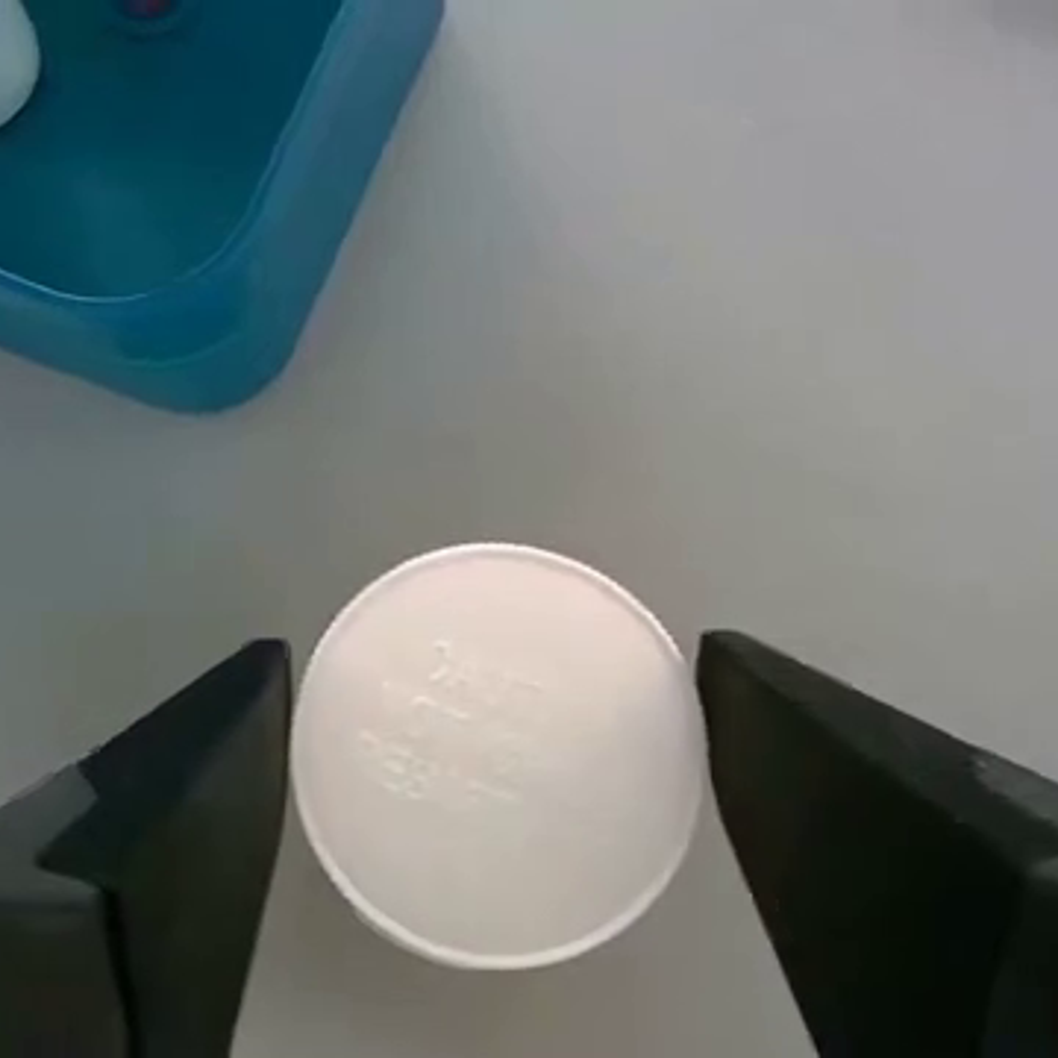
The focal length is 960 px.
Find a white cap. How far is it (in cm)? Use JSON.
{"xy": [498, 724], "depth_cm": 10.5}
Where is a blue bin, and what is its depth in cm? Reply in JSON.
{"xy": [113, 236], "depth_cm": 18.5}
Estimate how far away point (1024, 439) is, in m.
0.175
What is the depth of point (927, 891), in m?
0.069
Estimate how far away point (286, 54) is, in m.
0.193
